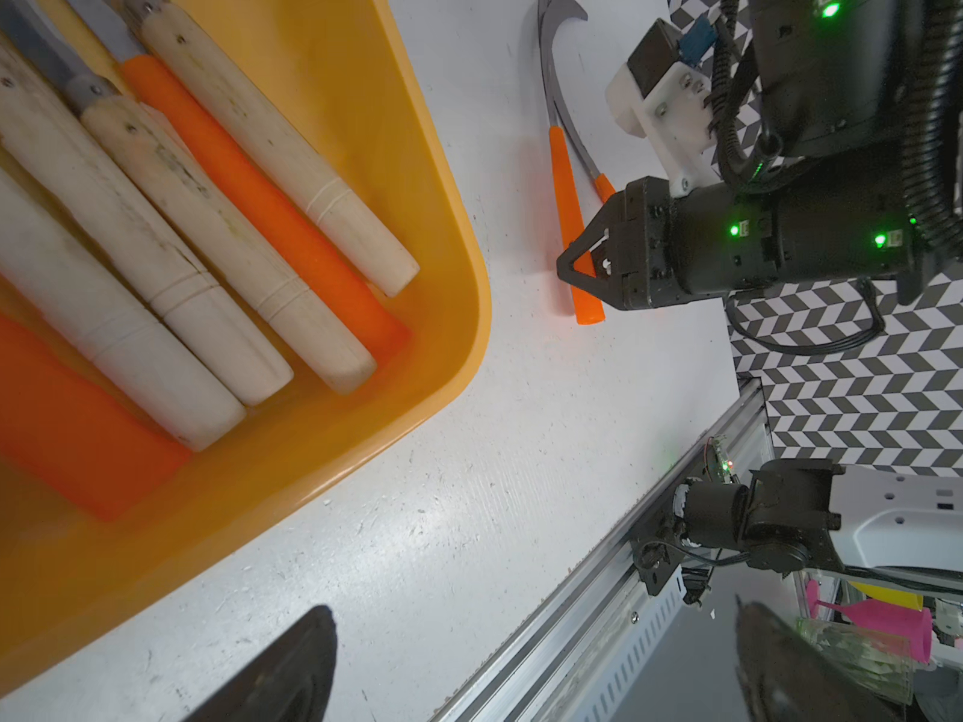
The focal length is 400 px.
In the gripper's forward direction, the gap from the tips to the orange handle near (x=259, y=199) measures 12 cm.
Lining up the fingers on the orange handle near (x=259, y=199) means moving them 10 cm to the left and 7 cm up.
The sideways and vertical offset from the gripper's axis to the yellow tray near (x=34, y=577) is 16 cm to the left and 3 cm down.
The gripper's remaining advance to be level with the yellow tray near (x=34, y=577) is 3 cm.
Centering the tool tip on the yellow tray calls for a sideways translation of 16 cm to the left.
